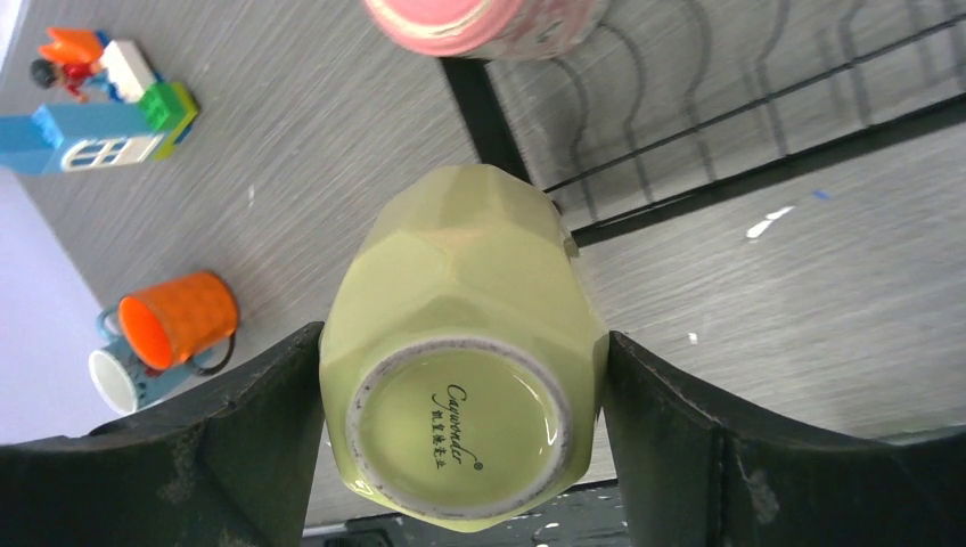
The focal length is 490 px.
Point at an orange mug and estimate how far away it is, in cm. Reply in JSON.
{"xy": [179, 313], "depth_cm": 50.4}
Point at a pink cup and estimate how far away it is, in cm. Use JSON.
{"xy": [484, 29], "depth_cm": 18.8}
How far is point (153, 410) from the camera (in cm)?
8.3
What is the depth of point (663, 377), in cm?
10.1
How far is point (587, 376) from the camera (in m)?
0.11
